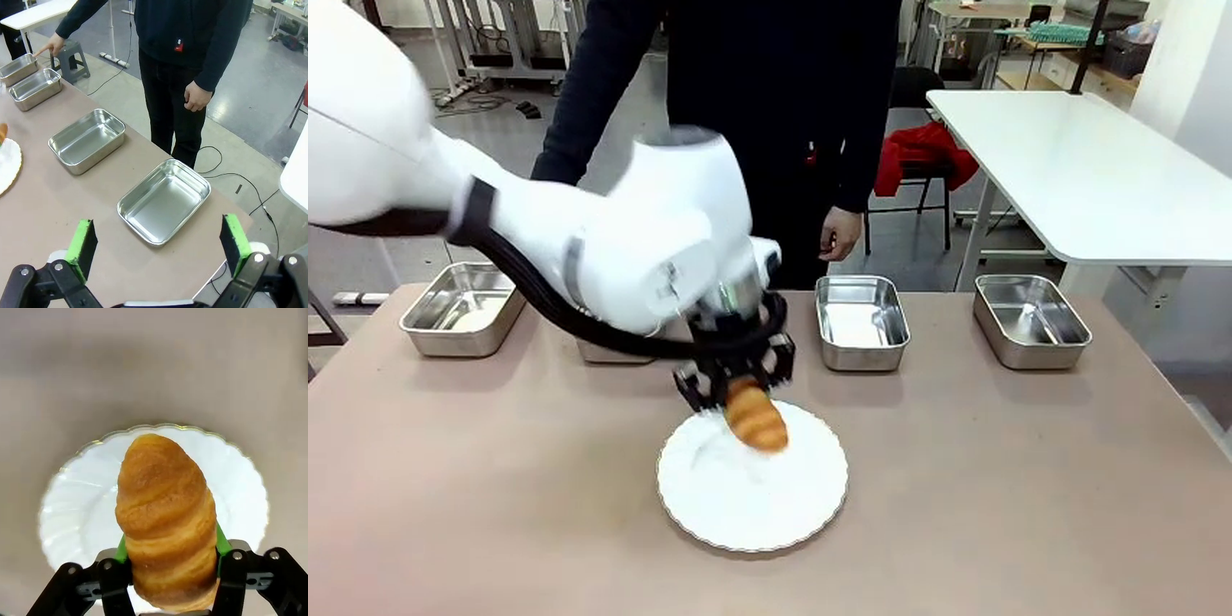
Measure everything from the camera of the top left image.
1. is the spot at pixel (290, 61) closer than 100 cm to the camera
no
